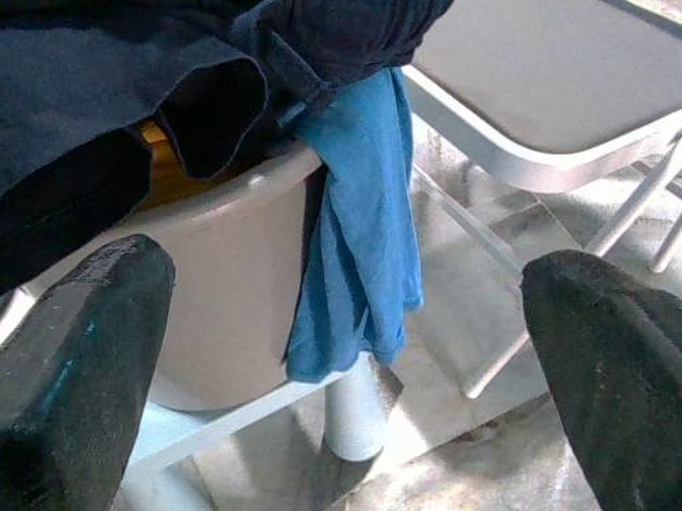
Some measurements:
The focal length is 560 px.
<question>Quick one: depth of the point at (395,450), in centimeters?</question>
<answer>76.8 cm</answer>
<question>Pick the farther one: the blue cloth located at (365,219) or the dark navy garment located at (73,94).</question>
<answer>the blue cloth</answer>
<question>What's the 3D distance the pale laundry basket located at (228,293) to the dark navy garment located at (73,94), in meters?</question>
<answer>0.167 m</answer>
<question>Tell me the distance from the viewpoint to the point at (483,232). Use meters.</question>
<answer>0.807 m</answer>
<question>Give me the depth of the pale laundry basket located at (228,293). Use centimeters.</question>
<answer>34.1 cm</answer>
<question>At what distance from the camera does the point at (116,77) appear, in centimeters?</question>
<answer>20.9 cm</answer>
